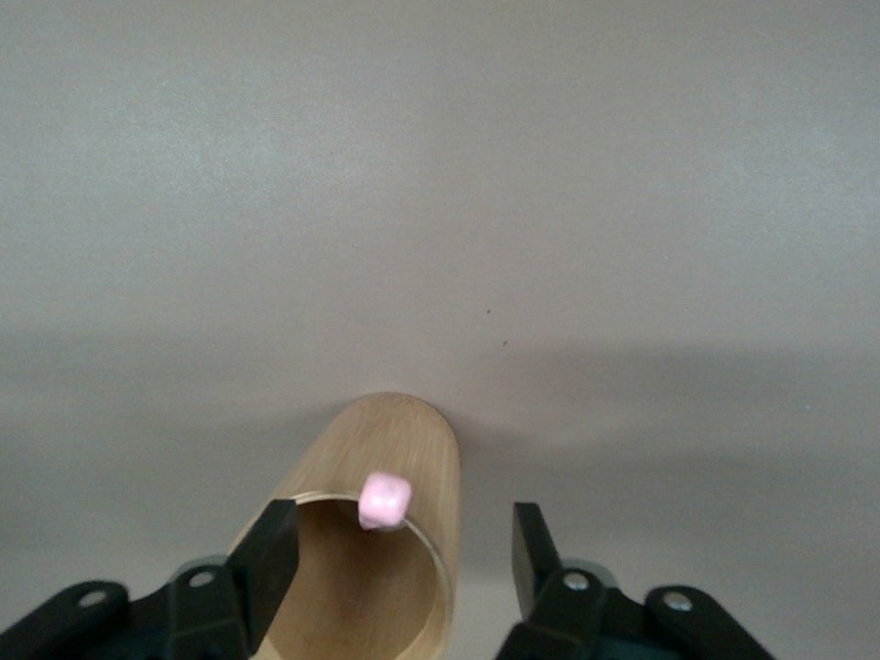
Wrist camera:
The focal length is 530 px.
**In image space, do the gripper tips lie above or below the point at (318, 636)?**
above

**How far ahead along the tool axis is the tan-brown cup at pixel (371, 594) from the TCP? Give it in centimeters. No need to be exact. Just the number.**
7

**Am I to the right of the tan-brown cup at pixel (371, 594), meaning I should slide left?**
yes

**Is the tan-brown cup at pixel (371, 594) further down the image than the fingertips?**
yes

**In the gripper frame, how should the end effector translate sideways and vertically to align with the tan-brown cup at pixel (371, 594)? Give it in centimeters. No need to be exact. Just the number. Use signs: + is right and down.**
(-2, 7)

